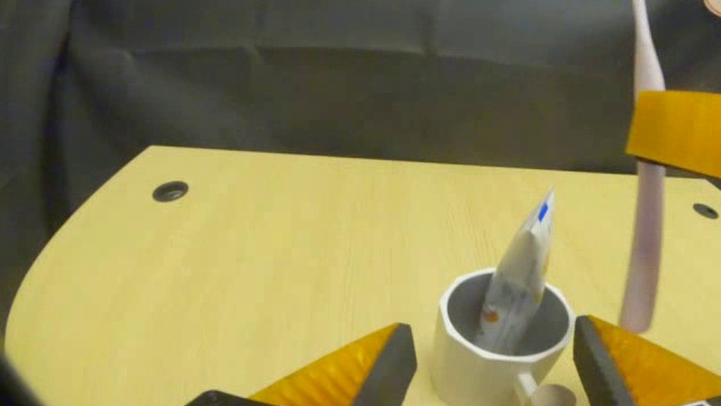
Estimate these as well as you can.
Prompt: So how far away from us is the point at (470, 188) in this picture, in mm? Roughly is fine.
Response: That's 530 millimetres.

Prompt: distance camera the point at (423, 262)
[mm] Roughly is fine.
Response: About 388 millimetres.

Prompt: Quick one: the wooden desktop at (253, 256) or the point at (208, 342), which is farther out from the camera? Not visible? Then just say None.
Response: It would be the wooden desktop at (253, 256).

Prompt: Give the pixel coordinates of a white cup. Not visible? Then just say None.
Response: (493, 367)

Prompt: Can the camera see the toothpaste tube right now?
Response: yep

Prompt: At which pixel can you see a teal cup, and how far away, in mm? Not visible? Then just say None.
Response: None

